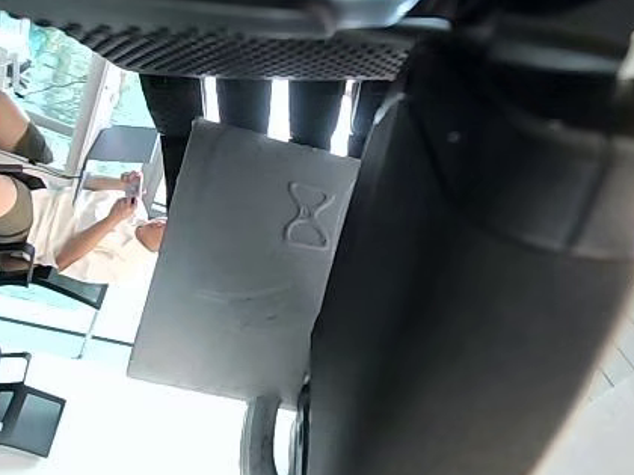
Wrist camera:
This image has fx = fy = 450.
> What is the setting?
A bright room with windows and chairs
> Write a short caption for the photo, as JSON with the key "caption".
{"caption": "A grey panel with a raised symbol in a bright room, seen beside large black parts"}
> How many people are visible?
There is one person visible.
> The spot at pixel [151, 30] and the point located at [251, 267]: distance? Reply in plain English.
The actual distance between the spot at pixel [151, 30] and the point located at [251, 267] is close to 6 centimetres.
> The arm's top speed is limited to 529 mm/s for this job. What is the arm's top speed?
The arm's top speed is 529 mm/s.
